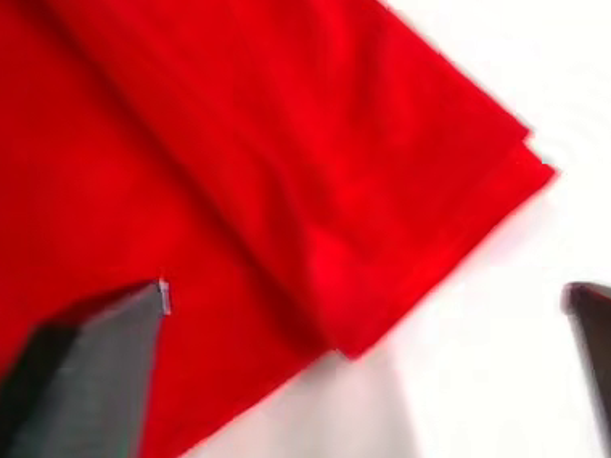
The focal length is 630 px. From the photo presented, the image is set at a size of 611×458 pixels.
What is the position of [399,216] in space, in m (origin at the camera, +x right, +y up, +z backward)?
(0.024, 0.003, -0.156)

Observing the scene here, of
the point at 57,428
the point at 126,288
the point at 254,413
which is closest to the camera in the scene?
the point at 57,428

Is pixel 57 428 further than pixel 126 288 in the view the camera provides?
No

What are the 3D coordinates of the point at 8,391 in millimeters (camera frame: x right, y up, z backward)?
(-31, -17, -67)

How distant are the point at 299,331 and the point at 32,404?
0.284 feet

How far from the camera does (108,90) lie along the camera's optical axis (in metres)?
0.176

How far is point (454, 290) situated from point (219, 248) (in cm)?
5.7

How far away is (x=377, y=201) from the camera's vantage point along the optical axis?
15.8cm

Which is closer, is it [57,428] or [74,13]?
[57,428]

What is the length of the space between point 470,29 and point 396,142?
54 mm

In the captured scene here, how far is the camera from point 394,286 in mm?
147

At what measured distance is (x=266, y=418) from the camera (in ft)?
0.451

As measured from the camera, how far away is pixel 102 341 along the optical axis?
2.97 inches

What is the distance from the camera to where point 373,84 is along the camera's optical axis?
0.574 feet

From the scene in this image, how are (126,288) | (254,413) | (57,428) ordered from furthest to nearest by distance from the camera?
(254,413)
(126,288)
(57,428)

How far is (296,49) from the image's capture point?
0.180 metres

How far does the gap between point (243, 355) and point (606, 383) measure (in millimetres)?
80

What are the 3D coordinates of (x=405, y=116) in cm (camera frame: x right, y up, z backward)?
(2.8, 3.1, -17.1)

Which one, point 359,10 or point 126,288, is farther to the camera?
point 359,10

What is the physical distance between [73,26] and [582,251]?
0.492 ft

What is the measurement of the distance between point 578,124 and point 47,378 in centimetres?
16.3

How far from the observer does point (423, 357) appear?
5.51 inches

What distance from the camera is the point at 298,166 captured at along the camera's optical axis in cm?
16.0
